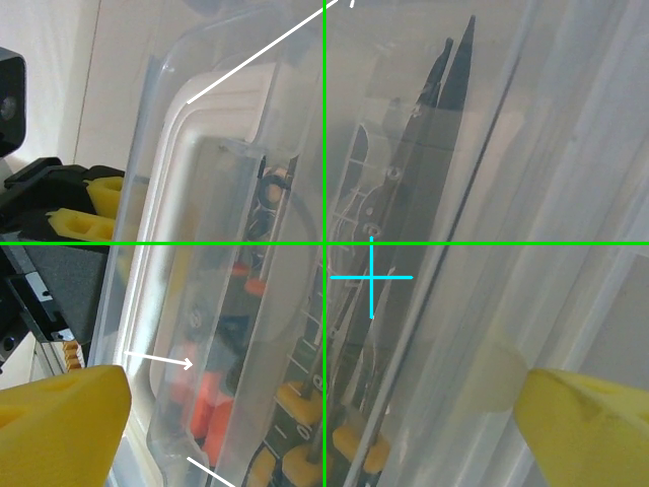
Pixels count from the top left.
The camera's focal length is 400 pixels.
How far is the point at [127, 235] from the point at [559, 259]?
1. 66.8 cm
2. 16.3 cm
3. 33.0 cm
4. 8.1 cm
2.
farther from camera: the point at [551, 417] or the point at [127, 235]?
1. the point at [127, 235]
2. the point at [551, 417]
1.
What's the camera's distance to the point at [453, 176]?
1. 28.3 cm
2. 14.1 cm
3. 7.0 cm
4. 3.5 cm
2.
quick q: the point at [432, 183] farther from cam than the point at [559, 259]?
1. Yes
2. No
1.
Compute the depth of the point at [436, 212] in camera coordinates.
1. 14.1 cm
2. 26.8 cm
1.
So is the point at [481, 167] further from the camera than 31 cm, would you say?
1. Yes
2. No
2.
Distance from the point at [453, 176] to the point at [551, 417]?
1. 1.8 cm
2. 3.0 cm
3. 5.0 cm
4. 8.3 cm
4.
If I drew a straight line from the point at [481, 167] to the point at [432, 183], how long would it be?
1.8 cm
